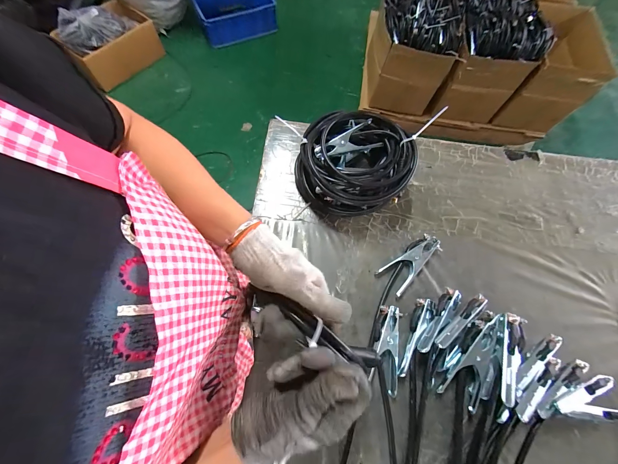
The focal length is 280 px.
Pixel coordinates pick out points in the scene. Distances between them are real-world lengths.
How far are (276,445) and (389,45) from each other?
137.2cm

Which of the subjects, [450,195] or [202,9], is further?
[202,9]

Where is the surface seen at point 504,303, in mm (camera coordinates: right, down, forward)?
(356, 129, 501)

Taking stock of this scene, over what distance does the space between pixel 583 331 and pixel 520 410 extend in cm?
22.4

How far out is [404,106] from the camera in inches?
55.49

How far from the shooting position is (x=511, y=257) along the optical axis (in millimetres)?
534

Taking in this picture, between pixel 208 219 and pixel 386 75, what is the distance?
1.283 metres

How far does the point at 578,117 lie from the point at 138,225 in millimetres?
2472

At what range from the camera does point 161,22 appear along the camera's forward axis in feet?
5.980

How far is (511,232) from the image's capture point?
555mm

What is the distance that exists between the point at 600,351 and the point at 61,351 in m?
0.731

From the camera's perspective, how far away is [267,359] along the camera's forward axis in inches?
17.62

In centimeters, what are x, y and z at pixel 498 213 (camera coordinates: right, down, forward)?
(39.6, -3.9, 57.6)

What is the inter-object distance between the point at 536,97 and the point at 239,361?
160.6 cm

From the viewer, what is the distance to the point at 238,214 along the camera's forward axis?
30.8 centimetres

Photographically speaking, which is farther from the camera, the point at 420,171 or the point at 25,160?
the point at 420,171

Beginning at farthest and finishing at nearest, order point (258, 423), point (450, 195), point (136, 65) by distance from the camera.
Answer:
point (136, 65), point (450, 195), point (258, 423)

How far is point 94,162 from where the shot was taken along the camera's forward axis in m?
0.179

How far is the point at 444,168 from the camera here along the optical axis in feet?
1.971

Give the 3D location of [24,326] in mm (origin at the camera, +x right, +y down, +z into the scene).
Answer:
(-140, 46, 135)

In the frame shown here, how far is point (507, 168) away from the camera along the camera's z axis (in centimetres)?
60.8

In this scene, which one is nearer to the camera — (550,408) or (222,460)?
(222,460)

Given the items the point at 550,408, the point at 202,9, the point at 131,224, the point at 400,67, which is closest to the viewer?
the point at 131,224
